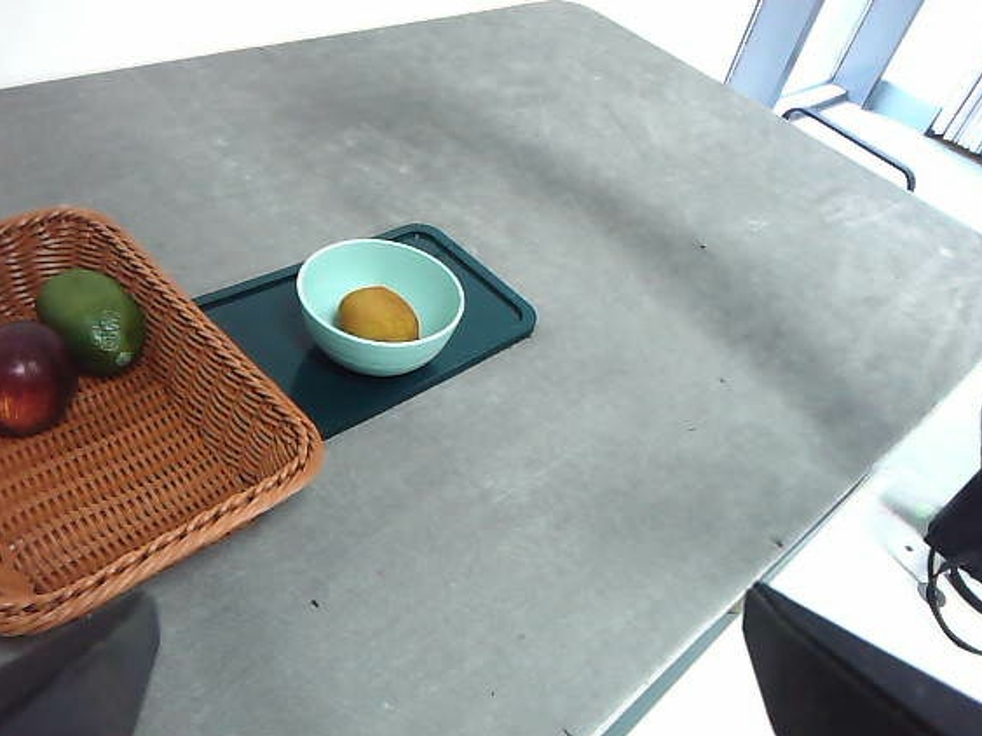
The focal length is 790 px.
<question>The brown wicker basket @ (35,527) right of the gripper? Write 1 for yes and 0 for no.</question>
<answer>0</answer>
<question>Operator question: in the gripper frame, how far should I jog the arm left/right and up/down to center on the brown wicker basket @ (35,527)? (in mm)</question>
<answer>left: 235 mm, then down: 142 mm</answer>
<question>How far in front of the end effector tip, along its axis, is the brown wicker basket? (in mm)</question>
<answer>291 mm</answer>
